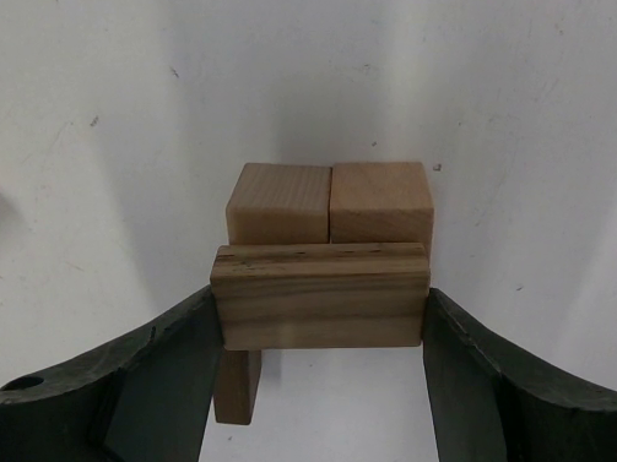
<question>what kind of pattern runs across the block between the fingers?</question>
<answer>it has darker wood grain streaks running along its length.</answer>
<question>please estimate depth for the point seen at (320,298)
I need it in centimetres.</question>
<answer>13.2 centimeters</answer>
<question>Which of these two is further from the camera: the spot at (371,314), the spot at (75,411)?</question>
<answer>the spot at (371,314)</answer>
<question>depth of the spot at (555,93)
I need it in centimetres.</question>
<answer>14.0 centimeters</answer>
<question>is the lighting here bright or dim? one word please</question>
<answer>dim</answer>
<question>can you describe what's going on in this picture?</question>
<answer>a dark two-fingered gripper is holding a wooden block sideways between its fingers. more wooden blocks sit just beyond and below it, on a pale surface with a few small dark specks.</answer>
<question>Identify whichever of the spot at (80,319) and the spot at (401,161) lies farther from the camera.</question>
<answer>the spot at (80,319)</answer>
